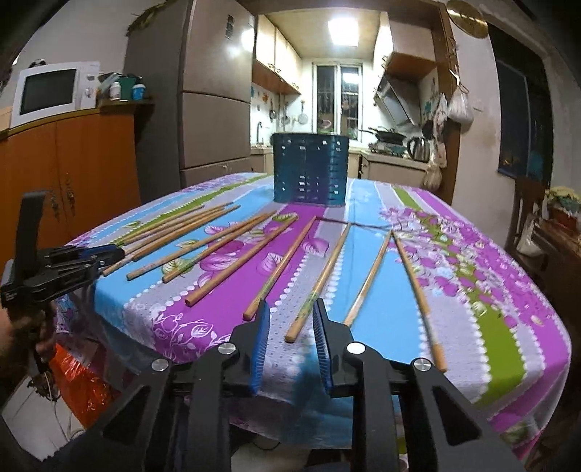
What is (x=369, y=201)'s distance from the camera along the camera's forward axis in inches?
18.05

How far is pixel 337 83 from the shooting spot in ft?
9.099

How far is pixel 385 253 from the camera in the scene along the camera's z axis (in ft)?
0.812

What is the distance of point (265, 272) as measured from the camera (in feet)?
0.702

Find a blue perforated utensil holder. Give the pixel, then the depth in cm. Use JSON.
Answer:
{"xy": [311, 169], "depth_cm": 39.9}

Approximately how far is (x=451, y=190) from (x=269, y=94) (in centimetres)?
274.9

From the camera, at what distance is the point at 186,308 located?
161 mm

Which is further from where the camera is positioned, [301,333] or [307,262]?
[307,262]

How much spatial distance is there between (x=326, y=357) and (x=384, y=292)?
5.02 inches

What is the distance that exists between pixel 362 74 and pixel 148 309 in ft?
12.607

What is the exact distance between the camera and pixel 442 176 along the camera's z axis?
1.172 m

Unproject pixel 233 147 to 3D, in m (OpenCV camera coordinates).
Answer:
(-0.302, -0.540, 1.107)

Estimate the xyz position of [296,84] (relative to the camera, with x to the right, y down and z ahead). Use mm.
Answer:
(96, -2266, 2522)

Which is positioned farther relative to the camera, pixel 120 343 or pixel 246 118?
pixel 246 118

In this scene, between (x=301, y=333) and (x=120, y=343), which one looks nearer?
(x=301, y=333)

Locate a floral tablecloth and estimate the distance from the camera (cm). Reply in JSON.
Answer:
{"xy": [472, 291], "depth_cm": 17.1}

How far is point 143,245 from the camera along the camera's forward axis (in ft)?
0.872

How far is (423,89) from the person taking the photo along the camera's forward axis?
1403 mm

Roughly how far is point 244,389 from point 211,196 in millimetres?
501
